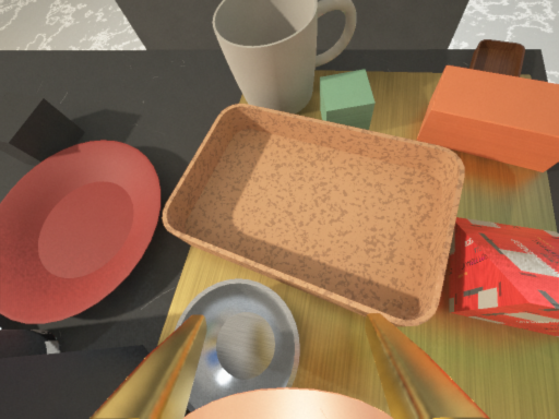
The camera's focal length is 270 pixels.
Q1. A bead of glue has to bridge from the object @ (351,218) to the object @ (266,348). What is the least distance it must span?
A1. 0.3 inches

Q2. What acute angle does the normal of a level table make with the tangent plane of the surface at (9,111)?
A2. 90°

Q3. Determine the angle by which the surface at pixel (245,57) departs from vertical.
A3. 2°

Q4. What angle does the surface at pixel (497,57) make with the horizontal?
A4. 0°

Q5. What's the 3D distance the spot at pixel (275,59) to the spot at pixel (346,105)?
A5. 2.7 inches

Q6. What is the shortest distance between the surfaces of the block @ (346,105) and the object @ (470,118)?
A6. 1.7 inches

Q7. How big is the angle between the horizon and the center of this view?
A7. 65°

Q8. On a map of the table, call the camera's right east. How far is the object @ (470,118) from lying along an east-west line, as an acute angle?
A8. 25°

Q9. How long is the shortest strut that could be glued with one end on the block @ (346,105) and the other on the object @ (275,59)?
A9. 0.4 inches

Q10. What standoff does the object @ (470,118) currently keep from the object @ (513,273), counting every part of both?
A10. 2.0 inches

